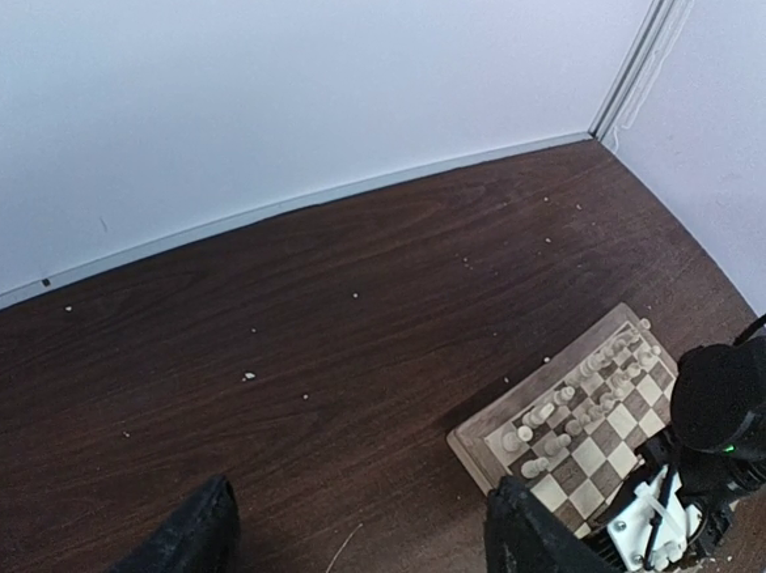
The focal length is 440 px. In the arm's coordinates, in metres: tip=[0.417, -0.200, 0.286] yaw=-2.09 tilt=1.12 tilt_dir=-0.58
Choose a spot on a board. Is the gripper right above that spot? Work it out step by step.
Board: pixel (584, 475)
Going straight down, the gripper lands at: (320, 554)
Gap right in the picture ≈ 0.237 m
Gap up in the picture ≈ 0.056 m
Picture right, in the arm's axes = (cos(yaw), sin(yaw)) = (cos(-2.09), sin(-2.09)) = (-0.496, -0.868)
Picture up, in the arm's axes = (-sin(yaw), cos(yaw)) = (0.868, -0.496)
Move = gap right × picture right + gap up × picture up = 0.237 × (-0.496, -0.868) + 0.056 × (0.868, -0.496) = (-0.069, -0.233) m
Goal = tip + move = (0.417, -0.200) + (-0.069, -0.233) = (0.348, -0.433) m
Distance to move = √((-0.069)² + (-0.233)²) = 0.243 m
Lined up (within 0.02 m)? 0.243 ≥ 0.02, so no
